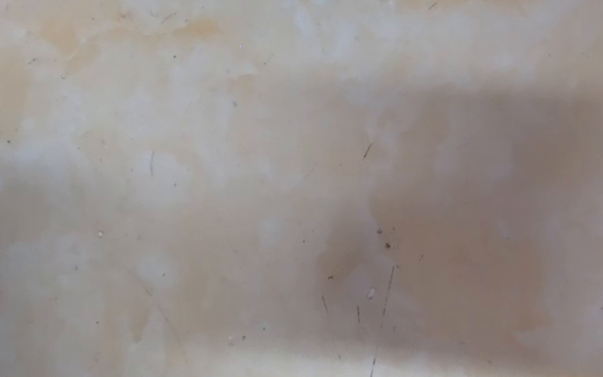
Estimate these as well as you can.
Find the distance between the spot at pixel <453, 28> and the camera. 16.9 centimetres.
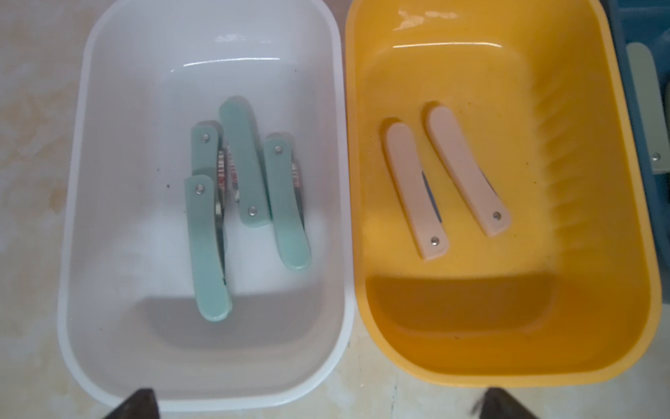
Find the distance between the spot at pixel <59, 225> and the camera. 24.6 centimetres.
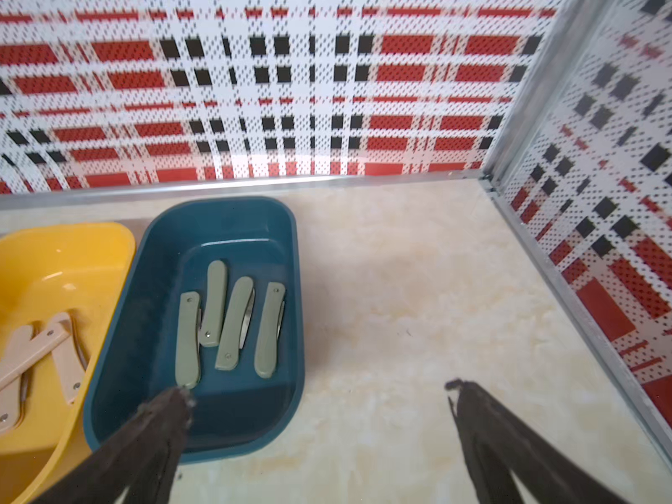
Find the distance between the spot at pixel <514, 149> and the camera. 48.1 centimetres.
